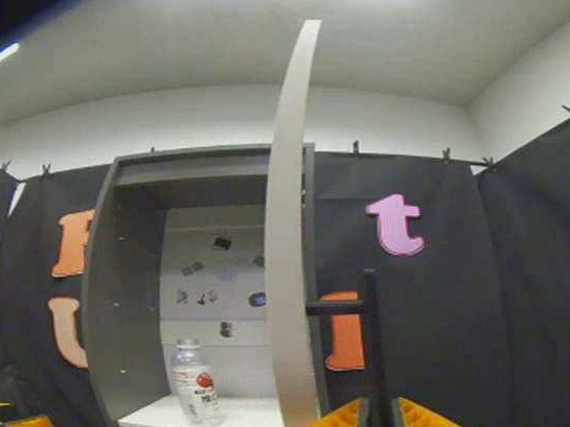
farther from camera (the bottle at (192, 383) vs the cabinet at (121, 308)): The cabinet
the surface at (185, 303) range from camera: 0.66 m
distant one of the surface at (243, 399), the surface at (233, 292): The surface at (233, 292)
